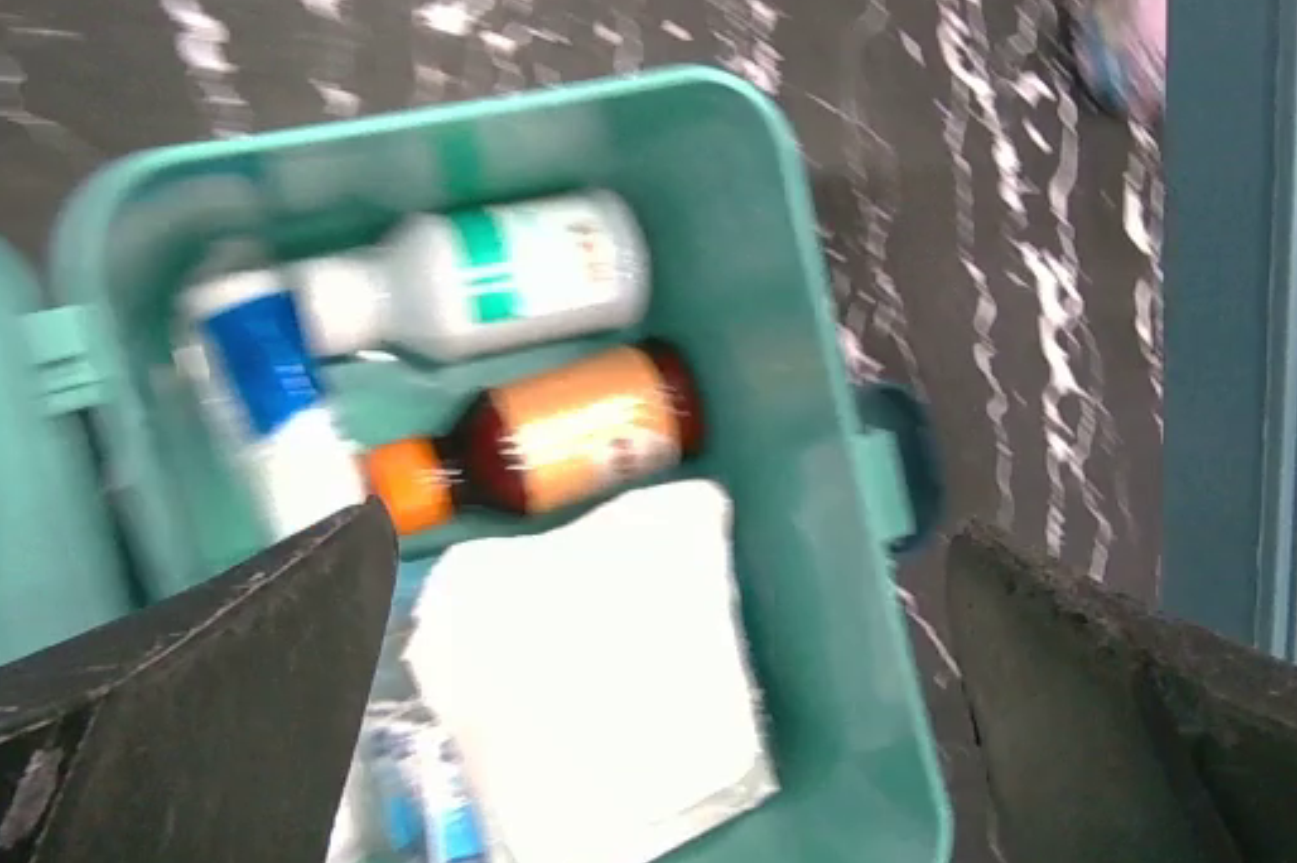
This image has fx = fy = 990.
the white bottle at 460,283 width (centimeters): 4
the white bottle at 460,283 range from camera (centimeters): 28
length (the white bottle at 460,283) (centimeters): 10
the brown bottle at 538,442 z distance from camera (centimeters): 29
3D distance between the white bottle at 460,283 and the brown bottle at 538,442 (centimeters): 5
